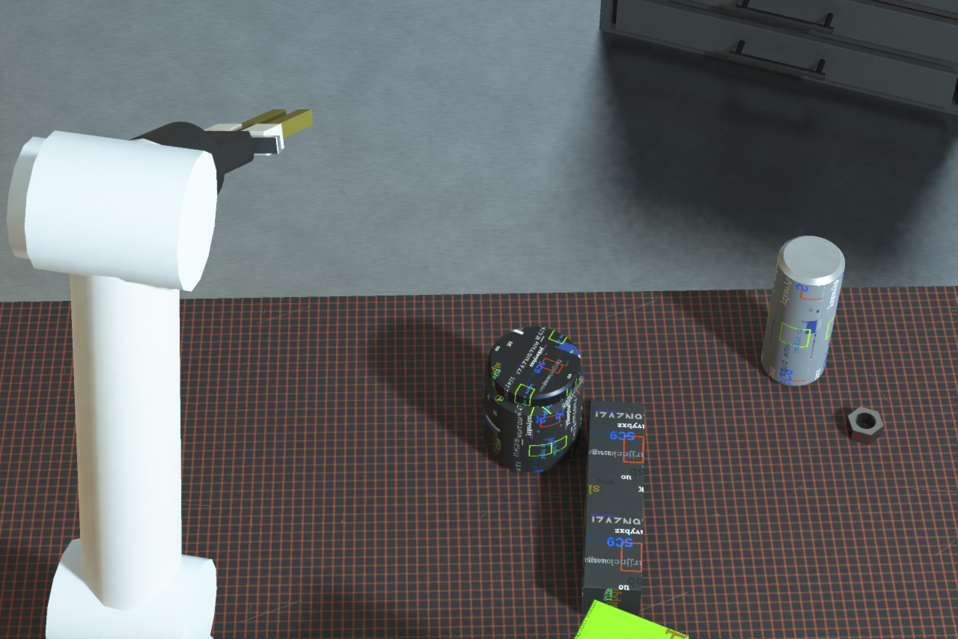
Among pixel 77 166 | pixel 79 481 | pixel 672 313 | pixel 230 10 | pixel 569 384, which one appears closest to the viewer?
pixel 77 166

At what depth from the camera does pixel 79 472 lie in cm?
144.2

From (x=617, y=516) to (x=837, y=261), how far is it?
268mm

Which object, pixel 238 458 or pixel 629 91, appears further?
pixel 629 91

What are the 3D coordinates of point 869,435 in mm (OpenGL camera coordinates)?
(315, -94, -1762)

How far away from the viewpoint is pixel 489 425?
173.1 centimetres

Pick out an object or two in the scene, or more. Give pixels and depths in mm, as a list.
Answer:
- nut (865, 418): 1781 mm
- can (802, 310): 1733 mm

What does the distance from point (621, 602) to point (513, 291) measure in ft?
3.77

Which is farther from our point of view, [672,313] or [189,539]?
[672,313]

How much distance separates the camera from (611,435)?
1727mm

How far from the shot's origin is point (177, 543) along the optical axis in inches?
58.09

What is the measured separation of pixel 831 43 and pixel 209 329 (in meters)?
1.36

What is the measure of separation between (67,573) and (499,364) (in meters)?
0.39

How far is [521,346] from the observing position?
1.71 meters

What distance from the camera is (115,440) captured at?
4.602 feet

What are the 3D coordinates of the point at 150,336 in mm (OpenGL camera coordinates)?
(-206, -11, -1369)

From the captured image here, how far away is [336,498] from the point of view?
5.689ft

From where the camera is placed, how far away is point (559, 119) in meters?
2.97
